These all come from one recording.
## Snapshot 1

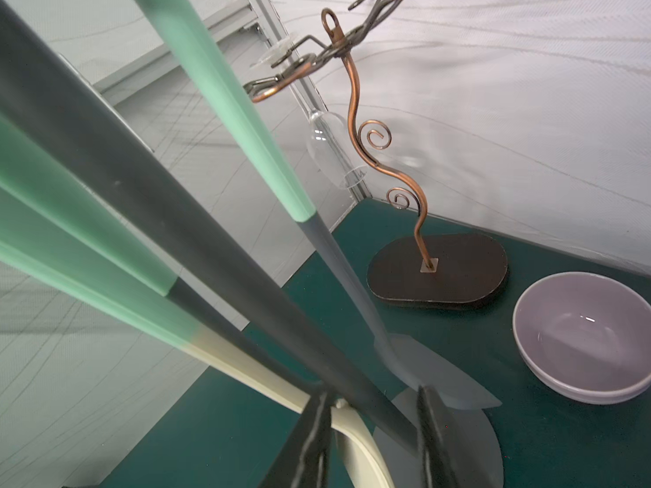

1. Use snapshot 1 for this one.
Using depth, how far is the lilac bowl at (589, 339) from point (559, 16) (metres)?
approx. 0.293 m
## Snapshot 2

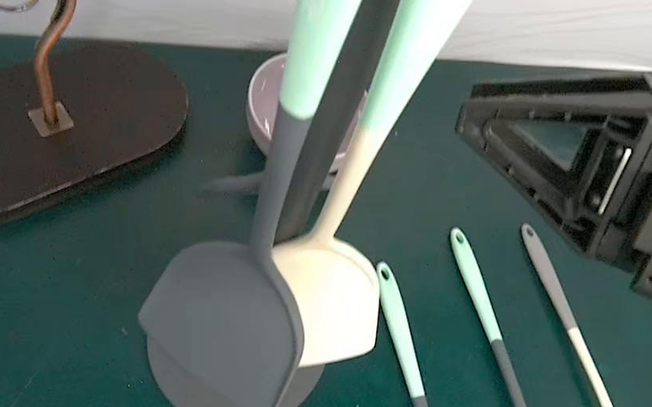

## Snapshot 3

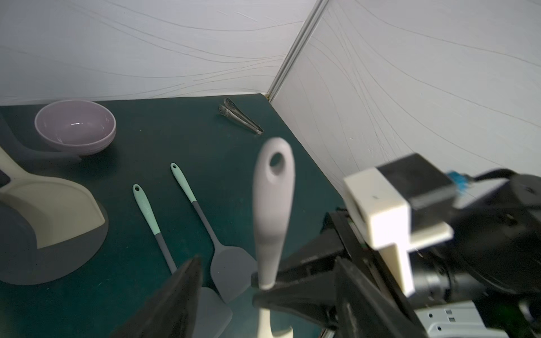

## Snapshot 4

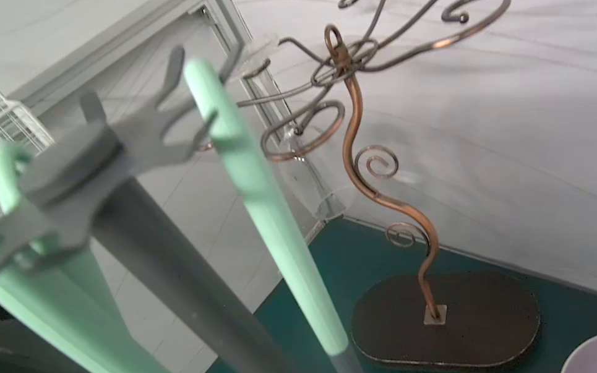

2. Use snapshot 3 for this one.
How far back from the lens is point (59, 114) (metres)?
approx. 0.370 m
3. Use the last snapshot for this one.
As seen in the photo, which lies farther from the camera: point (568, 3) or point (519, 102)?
point (519, 102)
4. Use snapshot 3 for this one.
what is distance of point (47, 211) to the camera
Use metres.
approx. 0.219 m
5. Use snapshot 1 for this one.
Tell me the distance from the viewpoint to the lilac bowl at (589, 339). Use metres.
approx. 0.271 m
